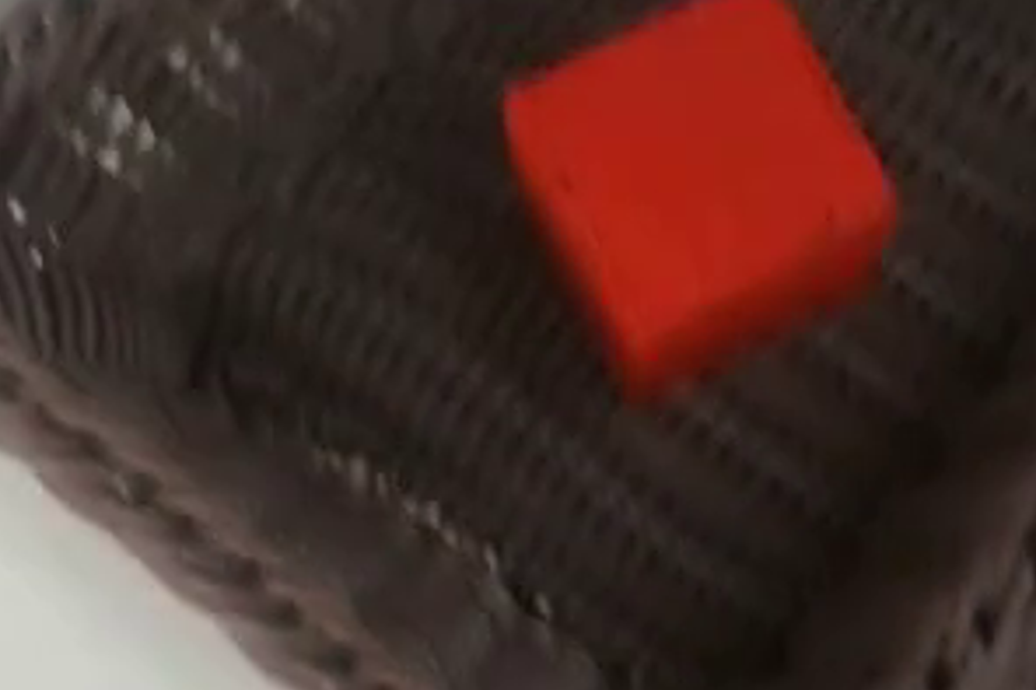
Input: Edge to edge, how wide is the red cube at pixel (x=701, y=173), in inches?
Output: About 2.1 in.
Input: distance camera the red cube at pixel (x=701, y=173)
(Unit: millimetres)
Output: About 353 mm.
